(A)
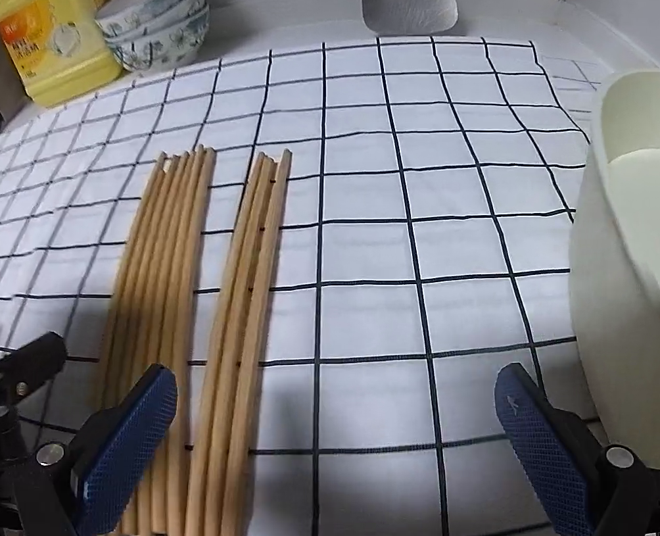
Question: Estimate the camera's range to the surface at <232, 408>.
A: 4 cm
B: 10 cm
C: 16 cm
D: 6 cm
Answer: C

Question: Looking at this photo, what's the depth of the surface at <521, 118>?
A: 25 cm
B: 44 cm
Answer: A

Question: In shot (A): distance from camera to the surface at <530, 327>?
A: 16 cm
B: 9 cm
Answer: A

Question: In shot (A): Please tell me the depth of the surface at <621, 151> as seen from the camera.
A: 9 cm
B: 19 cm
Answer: B

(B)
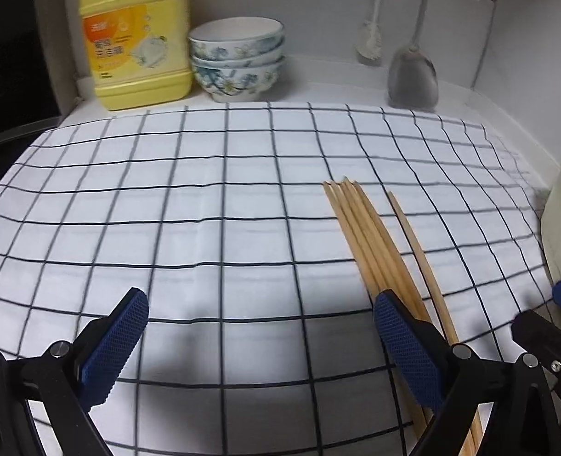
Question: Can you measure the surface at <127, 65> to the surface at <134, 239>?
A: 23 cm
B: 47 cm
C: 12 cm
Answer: A

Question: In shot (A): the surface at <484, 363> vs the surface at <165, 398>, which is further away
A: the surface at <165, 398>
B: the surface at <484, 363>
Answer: B

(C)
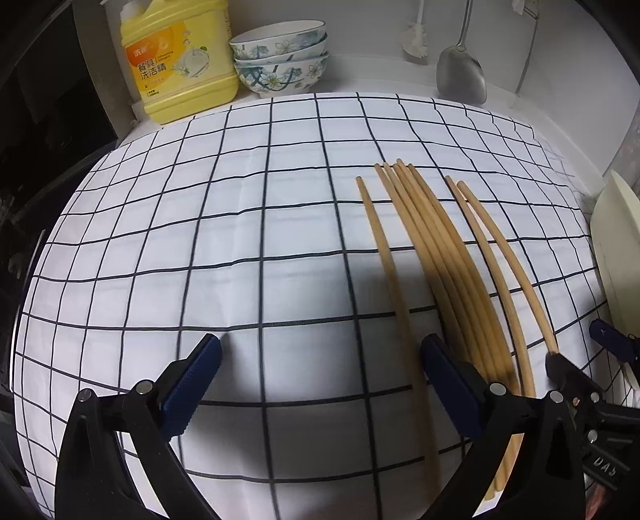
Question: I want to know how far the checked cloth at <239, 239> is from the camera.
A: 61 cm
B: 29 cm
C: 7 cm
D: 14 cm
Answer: D

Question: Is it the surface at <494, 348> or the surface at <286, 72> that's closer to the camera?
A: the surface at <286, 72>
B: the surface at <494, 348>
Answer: B

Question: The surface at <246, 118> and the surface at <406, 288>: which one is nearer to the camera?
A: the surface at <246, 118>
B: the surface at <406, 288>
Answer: B

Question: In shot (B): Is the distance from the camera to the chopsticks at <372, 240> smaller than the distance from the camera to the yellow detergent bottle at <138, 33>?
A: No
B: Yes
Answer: B

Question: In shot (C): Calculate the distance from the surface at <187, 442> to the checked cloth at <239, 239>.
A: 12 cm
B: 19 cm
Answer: A

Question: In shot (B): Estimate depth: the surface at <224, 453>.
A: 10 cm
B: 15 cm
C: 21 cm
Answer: A

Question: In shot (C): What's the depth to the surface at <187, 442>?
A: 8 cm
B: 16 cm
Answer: A

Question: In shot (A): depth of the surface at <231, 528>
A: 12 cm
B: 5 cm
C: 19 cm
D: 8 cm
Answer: A

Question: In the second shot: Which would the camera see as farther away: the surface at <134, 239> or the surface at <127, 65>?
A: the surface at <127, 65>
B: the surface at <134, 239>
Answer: A

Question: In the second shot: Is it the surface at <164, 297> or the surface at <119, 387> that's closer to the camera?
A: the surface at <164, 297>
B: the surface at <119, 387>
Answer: B

